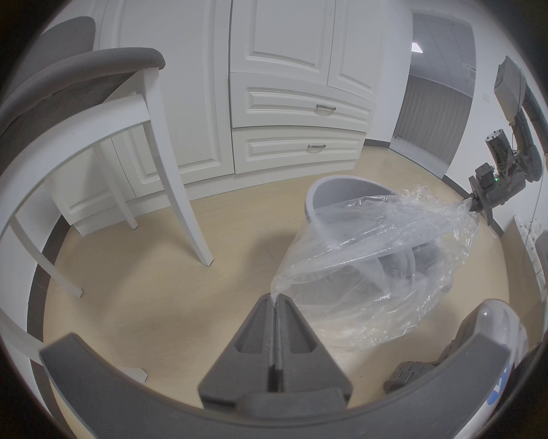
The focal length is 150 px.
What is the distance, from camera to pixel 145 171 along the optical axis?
0.395 metres

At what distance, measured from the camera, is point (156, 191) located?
1.515 feet

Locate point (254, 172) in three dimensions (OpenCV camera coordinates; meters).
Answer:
(-0.084, -0.204, 0.616)

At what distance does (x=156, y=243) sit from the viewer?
0.401 meters

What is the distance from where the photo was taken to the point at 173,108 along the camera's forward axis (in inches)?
12.68

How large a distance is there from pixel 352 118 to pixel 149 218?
1.033m

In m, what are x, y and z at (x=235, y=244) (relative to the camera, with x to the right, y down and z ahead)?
(-0.114, 0.071, 0.425)

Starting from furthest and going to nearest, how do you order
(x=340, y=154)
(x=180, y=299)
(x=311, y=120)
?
(x=340, y=154) → (x=311, y=120) → (x=180, y=299)

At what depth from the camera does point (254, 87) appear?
0.377 metres

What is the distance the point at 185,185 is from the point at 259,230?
341mm

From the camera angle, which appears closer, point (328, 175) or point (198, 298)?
point (198, 298)

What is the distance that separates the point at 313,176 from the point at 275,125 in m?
0.363

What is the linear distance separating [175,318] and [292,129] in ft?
2.372

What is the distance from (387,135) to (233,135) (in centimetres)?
235.8

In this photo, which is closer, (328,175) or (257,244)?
(257,244)

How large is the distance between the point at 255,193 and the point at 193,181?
256 mm

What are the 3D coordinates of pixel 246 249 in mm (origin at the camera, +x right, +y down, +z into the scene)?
(-79, 83, 416)

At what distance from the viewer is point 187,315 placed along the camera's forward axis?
0.266 metres

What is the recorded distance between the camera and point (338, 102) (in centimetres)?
52.0

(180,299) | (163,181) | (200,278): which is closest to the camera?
(163,181)

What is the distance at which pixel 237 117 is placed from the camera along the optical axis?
0.425 meters

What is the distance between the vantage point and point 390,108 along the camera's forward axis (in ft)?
4.376

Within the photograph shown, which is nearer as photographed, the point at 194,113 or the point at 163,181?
the point at 163,181
